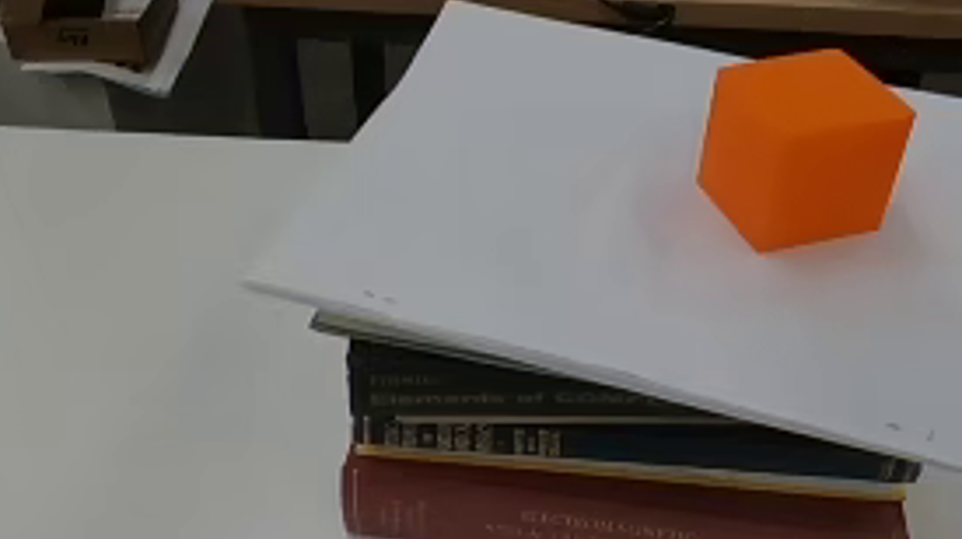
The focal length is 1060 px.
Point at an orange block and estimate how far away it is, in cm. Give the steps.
Pixel: (809, 134)
Edge pixels: (793, 58), (823, 238)
Size in pixels = √((823 − 793)² + (238 − 58)²) = 182 px
Physical size ≈ 6.7 cm
Depth = focal length × physical size ÷ size in pixels = 1060 × 6.7 ÷ 182 = 39.0 cm
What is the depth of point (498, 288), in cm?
37.7
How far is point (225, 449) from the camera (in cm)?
55.2
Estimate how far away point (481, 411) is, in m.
0.417
